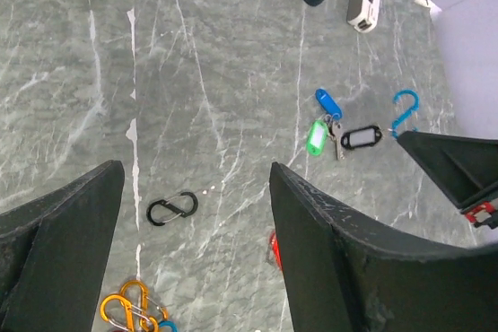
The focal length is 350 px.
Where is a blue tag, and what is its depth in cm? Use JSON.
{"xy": [327, 102], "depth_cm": 46.1}
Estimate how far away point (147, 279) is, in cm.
30.0
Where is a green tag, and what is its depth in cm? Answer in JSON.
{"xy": [315, 136], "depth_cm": 43.9}
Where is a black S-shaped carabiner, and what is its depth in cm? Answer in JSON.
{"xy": [172, 208], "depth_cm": 32.2}
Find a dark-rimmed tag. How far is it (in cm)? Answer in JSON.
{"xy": [361, 137], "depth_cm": 46.3}
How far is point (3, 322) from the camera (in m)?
0.07
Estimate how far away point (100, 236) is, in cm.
12.0
